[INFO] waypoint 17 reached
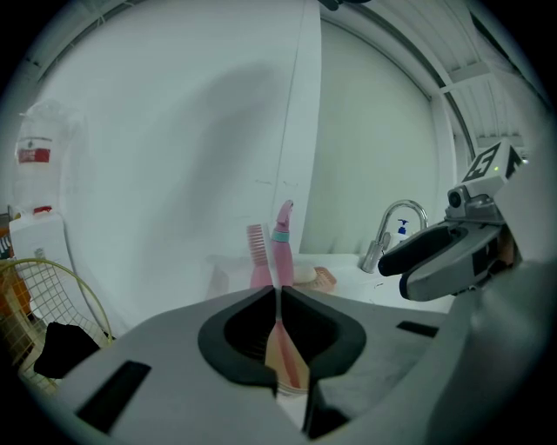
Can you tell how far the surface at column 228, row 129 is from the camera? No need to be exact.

Somewhere near 286 mm.

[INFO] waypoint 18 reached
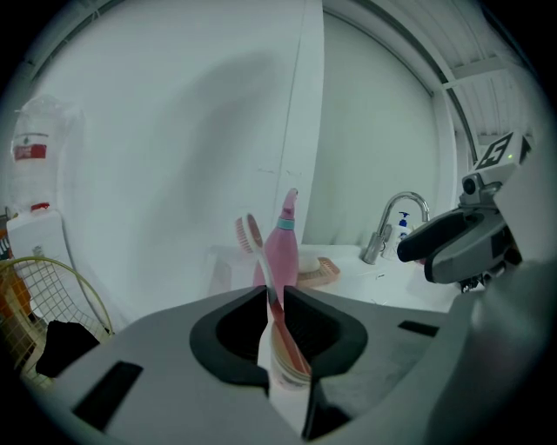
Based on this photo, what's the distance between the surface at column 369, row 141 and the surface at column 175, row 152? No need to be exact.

About 798 mm.

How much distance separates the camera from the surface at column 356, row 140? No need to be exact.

It's about 505 mm away.

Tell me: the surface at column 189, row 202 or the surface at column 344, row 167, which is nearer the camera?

Should be the surface at column 189, row 202.

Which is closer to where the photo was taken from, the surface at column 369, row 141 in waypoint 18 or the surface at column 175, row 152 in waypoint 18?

The surface at column 175, row 152 in waypoint 18 is closest.

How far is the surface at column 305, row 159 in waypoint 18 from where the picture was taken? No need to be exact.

That's 332 mm.

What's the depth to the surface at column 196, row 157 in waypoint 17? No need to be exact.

I'd say 284 mm.

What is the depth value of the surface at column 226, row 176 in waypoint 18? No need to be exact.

302 mm, roughly.

